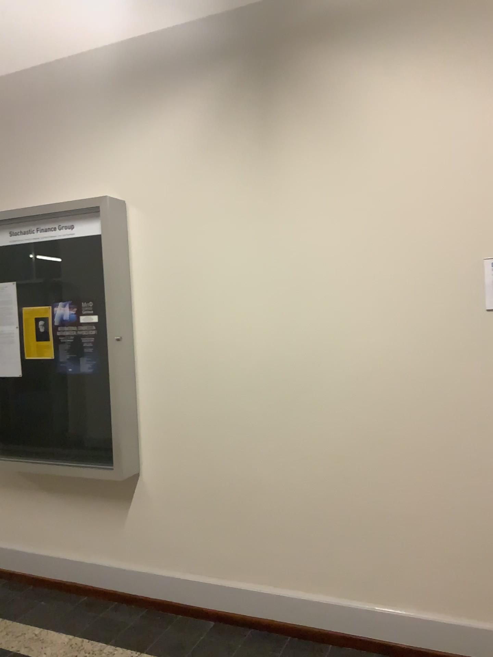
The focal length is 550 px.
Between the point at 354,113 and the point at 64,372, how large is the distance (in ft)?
6.72

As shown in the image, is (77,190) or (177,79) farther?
(77,190)

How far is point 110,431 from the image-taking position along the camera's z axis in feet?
9.72

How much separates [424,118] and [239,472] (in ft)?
6.11

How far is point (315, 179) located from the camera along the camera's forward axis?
2549 mm

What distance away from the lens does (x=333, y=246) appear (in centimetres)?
253

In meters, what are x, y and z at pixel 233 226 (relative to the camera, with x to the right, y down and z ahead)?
(-0.06, -0.47, 2.72)

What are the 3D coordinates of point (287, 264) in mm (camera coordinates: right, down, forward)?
(202, -272, 2619)

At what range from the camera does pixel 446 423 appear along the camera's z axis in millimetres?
2346

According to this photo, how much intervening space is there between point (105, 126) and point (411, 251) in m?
1.79

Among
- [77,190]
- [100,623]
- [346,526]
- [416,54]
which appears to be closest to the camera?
[416,54]

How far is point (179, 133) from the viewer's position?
9.28 feet

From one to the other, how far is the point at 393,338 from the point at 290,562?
3.94 ft

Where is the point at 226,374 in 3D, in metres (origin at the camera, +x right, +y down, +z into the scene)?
(-0.10, 0.27, 2.77)

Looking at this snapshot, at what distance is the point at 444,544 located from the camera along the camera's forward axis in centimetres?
237

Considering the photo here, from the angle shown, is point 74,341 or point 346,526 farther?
point 74,341

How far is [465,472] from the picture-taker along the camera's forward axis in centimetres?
232

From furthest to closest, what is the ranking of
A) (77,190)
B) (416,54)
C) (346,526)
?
(77,190), (346,526), (416,54)

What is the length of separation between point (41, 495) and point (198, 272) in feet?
5.57

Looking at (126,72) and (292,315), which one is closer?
(292,315)

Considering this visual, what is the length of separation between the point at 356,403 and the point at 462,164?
1123 mm

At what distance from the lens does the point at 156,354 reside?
2.93 m

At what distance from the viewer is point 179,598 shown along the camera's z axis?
2879 millimetres
